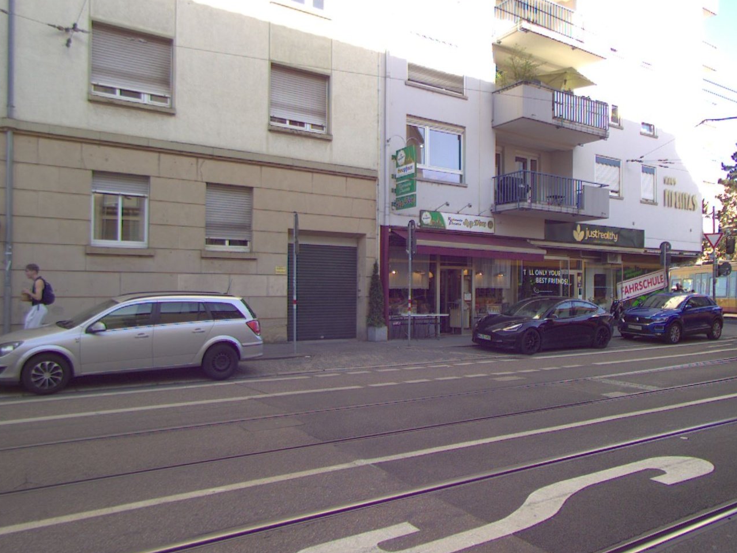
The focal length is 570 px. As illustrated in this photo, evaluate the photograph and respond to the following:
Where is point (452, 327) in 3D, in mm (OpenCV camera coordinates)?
(2946, 1713, 19744)

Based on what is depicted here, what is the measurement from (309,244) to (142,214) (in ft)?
14.4

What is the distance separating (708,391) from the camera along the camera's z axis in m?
7.82

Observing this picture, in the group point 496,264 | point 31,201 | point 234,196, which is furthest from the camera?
point 496,264

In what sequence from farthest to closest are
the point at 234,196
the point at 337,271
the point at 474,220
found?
the point at 474,220 > the point at 337,271 > the point at 234,196

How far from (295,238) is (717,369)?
1049 centimetres

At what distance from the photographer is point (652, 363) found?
35.2 ft

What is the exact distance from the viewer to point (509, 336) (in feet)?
47.1

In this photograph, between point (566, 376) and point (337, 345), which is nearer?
point (566, 376)

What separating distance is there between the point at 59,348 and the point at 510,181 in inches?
529

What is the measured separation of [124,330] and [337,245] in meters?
7.72

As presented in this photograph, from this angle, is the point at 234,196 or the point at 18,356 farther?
the point at 234,196

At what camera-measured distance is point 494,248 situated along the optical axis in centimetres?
1796

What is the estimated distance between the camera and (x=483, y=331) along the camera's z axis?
14.6 metres

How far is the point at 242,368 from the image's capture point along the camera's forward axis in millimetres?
11075

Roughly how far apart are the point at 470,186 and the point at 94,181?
11.0 metres

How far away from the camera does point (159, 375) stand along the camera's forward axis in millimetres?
10218

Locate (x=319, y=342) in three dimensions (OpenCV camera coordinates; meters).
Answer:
(-1.26, 1.63, 14.70)

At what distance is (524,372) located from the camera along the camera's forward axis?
9.97 m

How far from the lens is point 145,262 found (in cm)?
1350

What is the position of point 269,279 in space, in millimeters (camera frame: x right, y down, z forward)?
(-2585, 64, 15039)

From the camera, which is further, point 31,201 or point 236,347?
point 31,201

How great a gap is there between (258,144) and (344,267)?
4082 millimetres
